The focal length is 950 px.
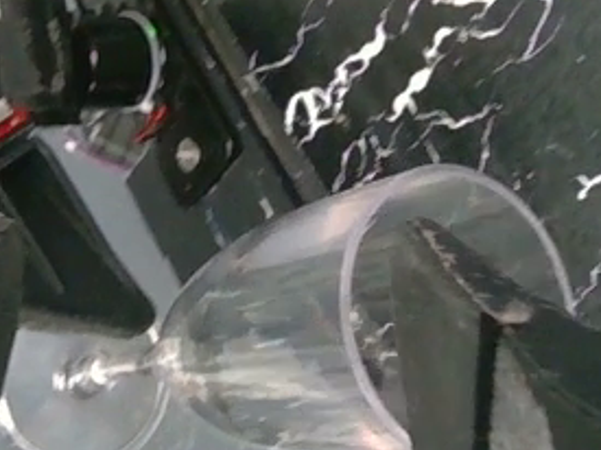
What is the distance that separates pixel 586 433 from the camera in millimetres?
68

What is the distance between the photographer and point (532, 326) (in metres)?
0.10

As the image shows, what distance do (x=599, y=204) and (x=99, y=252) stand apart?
21.5 centimetres

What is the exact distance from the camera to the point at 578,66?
412mm

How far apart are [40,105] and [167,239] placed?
0.491 ft

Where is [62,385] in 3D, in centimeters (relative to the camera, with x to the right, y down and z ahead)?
(-8.4, 5.6, 33.5)

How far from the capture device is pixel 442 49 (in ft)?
1.50

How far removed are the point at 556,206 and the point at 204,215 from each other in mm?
247

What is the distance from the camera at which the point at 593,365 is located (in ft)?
0.28

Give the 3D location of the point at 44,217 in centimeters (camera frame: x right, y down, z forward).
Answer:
(-9.2, -0.3, 33.8)

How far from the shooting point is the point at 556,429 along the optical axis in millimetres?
74

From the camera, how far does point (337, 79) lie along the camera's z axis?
0.51 m

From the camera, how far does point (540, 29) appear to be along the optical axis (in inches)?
16.57

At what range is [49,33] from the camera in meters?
0.52

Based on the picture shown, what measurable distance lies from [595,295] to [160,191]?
0.31 metres

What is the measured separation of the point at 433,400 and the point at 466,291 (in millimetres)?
17

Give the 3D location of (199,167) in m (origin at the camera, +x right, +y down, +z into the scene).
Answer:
(-0.064, -0.037, 0.596)
